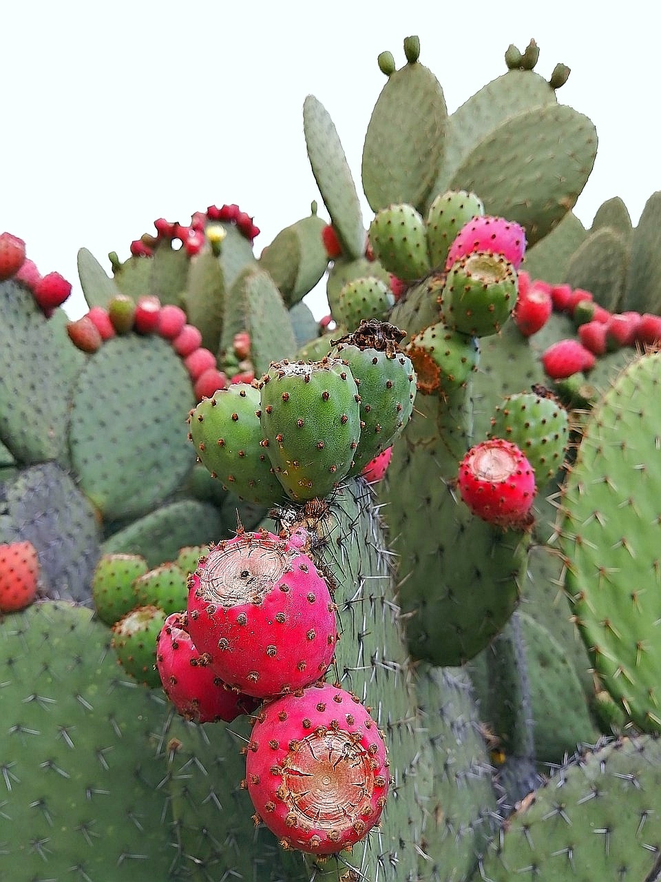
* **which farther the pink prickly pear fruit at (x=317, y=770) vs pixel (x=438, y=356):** pixel (x=438, y=356)
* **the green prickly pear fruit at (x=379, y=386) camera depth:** 42 centimetres
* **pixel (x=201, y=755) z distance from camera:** 51 centimetres
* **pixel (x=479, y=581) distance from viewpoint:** 59 centimetres
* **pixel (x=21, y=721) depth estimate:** 56 centimetres
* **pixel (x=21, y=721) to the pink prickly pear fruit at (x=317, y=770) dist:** 29 centimetres
